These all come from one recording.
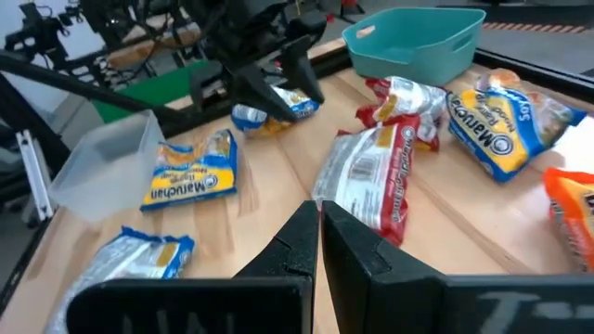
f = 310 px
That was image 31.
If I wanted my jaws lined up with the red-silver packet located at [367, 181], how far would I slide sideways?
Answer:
Best guess: 61 millimeters right.
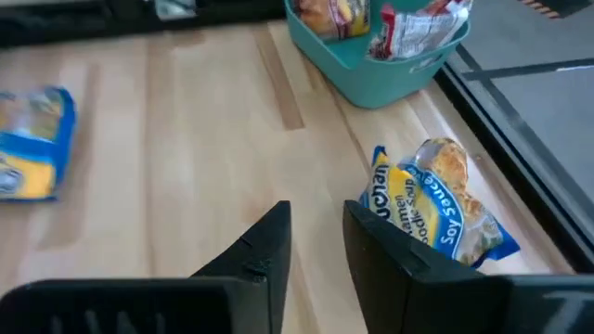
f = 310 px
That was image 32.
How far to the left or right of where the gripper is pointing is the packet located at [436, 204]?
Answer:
From here, 92 millimeters right.
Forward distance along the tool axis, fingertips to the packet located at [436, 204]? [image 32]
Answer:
Approx. 101 millimeters.
